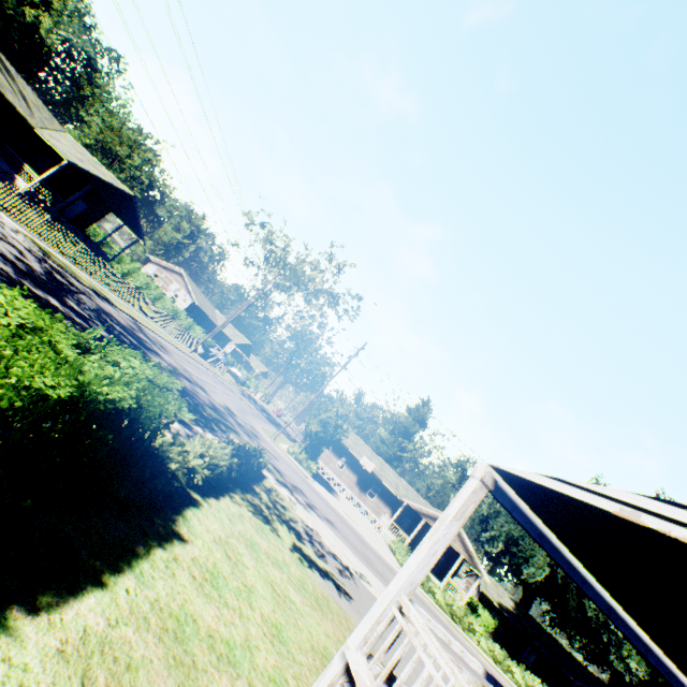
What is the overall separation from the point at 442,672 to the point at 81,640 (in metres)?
5.16

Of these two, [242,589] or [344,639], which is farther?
[344,639]

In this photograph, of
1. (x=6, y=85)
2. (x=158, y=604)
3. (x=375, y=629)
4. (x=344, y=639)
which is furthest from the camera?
(x=6, y=85)

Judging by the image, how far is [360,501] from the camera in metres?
41.2

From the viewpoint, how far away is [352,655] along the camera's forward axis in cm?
476

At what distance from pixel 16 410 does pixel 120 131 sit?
85.7m

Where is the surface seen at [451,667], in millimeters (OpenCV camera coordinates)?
(1226, 3679, 3904)

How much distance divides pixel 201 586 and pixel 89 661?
2.32 meters

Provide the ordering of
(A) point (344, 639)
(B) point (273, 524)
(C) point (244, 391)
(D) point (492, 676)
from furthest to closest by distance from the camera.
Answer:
1. (C) point (244, 391)
2. (B) point (273, 524)
3. (A) point (344, 639)
4. (D) point (492, 676)

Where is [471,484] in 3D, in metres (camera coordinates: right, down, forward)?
(2.14, 2.35, 5.72)

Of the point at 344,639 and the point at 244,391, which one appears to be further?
the point at 244,391

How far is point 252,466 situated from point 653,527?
11.2 m

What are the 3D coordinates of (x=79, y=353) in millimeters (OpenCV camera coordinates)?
(-2841, 110, 3703)

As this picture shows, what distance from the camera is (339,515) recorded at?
24266 millimetres

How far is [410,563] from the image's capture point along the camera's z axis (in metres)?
5.39

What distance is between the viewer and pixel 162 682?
3.46 metres

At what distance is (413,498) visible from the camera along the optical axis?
1708 inches

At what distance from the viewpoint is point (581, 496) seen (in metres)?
4.27

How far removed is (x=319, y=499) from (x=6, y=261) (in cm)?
1970

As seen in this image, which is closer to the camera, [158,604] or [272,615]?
[158,604]

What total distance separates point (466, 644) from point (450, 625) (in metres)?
1.31

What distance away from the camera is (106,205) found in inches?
1339

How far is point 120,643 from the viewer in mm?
3438
